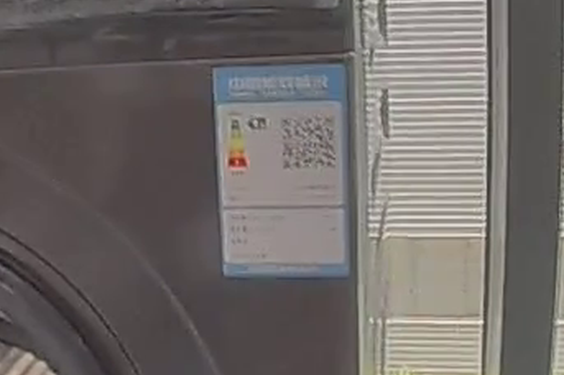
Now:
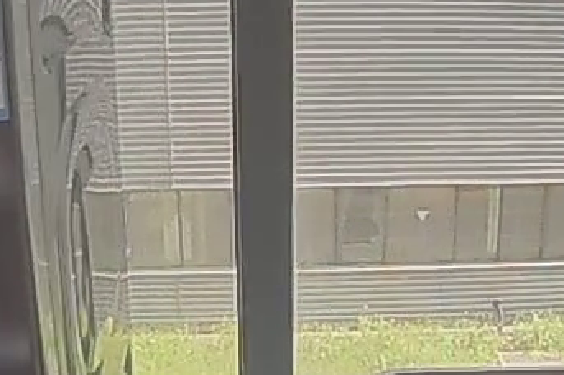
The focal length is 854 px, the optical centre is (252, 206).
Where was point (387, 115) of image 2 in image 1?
out of view
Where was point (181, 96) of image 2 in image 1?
[432, 184]
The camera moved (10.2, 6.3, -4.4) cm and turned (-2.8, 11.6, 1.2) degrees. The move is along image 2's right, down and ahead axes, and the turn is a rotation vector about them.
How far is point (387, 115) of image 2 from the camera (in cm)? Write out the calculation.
In image 1: out of view, so can't triangulate
Estimated depth ≈ 117.1 cm
